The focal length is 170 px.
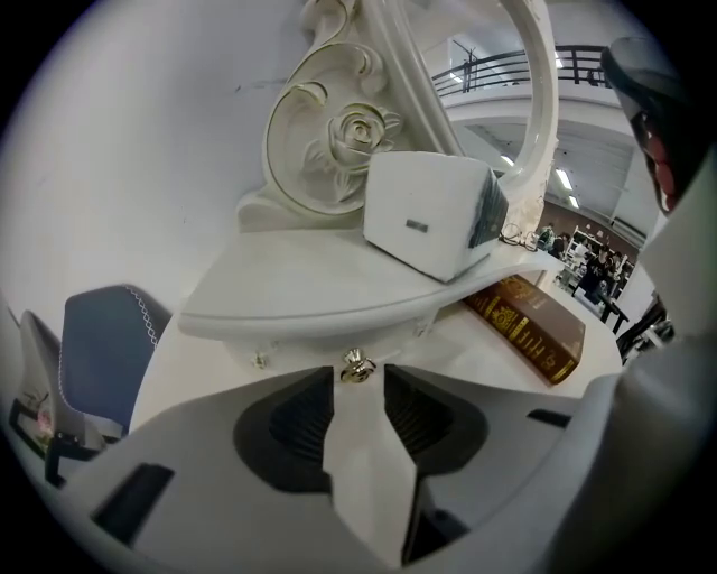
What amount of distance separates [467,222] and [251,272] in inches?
4.99

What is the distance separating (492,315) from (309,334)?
0.244 m

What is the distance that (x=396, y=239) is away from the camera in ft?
0.389

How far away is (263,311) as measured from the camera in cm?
6.9

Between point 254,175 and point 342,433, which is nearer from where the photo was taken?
point 342,433

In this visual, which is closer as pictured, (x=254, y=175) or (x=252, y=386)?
(x=252, y=386)

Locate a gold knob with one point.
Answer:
(356,364)

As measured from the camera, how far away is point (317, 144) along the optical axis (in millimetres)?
123

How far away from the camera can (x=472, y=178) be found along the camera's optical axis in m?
0.068

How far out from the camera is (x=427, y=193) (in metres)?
0.089

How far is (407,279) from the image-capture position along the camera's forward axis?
0.103 m

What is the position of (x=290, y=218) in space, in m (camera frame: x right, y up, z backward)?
(-0.070, 0.069, -0.160)

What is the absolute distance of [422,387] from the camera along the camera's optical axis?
6.3 cm

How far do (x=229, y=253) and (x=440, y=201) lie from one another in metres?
0.153

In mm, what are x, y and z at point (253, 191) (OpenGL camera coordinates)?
(-110, 99, -147)

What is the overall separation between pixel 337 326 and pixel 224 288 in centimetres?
6.6

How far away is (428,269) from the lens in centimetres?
10.5

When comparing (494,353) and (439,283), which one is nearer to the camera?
(439,283)
